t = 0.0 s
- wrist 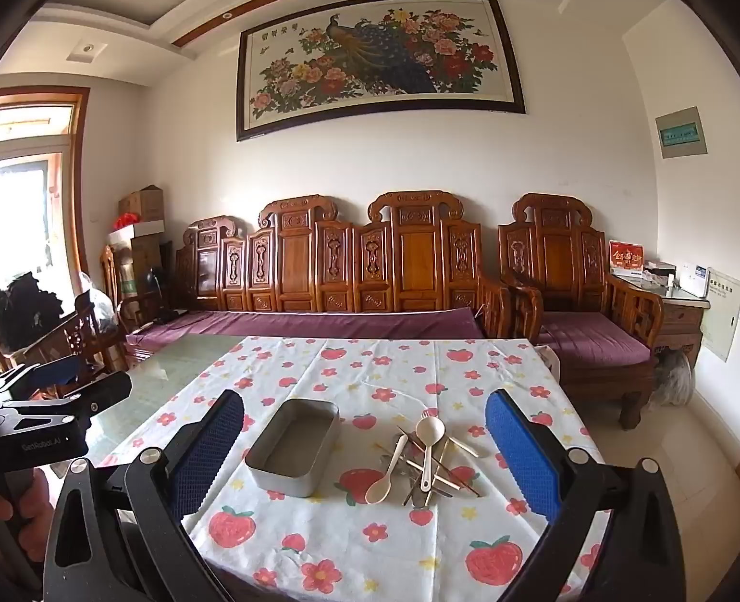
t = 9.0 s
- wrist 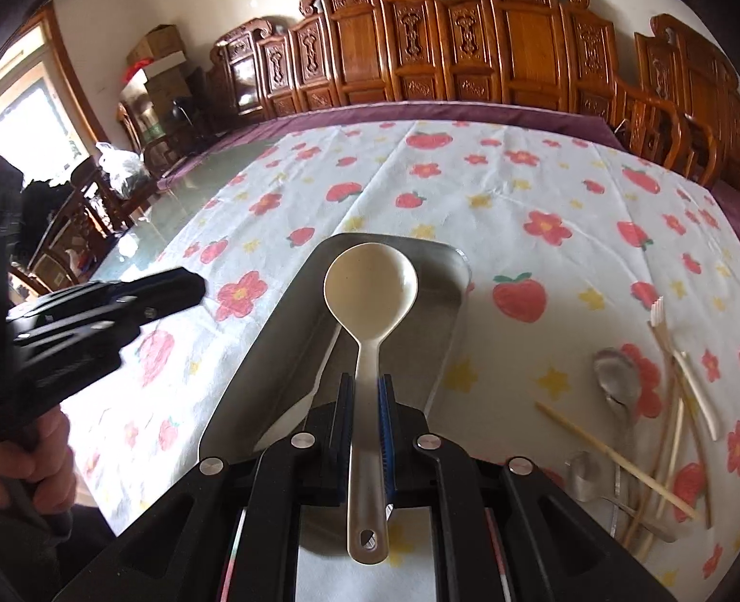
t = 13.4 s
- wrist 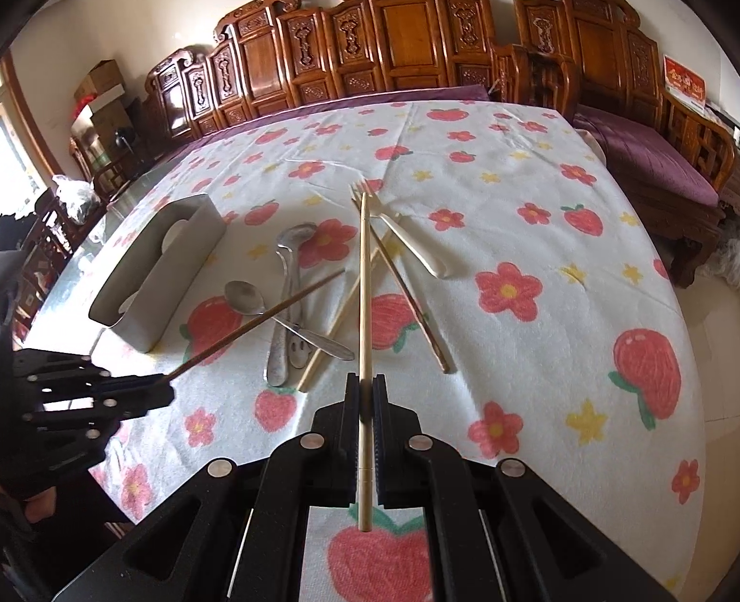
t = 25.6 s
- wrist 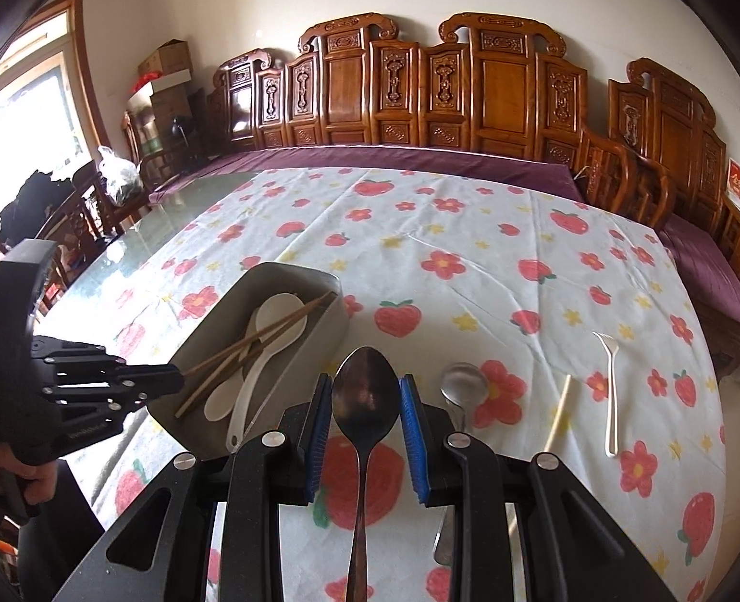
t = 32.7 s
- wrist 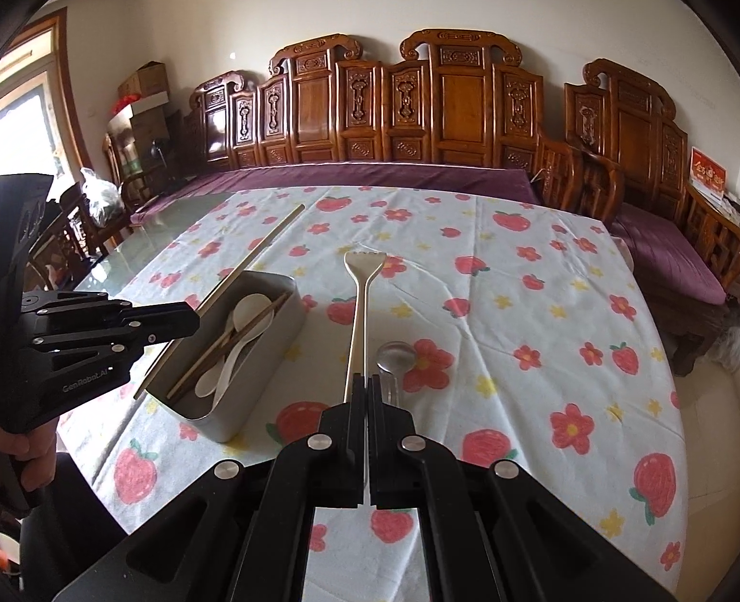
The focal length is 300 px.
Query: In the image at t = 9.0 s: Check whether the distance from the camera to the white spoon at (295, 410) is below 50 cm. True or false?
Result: True
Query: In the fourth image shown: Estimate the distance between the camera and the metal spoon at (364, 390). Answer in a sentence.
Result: I'd say 11 cm.
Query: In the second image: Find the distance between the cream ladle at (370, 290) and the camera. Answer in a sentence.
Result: That's 17 cm.
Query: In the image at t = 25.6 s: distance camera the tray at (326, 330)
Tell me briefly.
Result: 26 cm from the camera.
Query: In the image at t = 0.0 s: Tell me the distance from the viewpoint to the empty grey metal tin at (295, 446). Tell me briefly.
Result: Depth: 50 cm.
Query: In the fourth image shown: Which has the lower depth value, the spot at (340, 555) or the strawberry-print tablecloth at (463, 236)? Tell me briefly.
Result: Should be the spot at (340, 555).
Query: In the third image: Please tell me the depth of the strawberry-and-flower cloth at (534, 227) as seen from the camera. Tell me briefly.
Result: Roughly 25 cm from the viewpoint.
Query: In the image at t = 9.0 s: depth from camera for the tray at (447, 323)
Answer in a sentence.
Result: It's 22 cm away.
